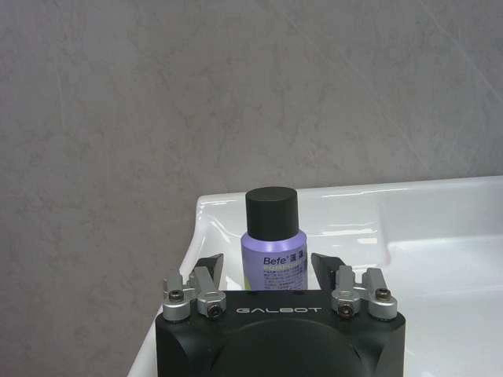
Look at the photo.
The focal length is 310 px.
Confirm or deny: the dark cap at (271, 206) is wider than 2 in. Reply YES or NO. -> NO
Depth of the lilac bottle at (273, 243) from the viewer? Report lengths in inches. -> It's 7.6 in away.
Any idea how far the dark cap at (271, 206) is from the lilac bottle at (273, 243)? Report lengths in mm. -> It comes to 24 mm.
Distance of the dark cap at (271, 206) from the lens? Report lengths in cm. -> That's 19.1 cm.
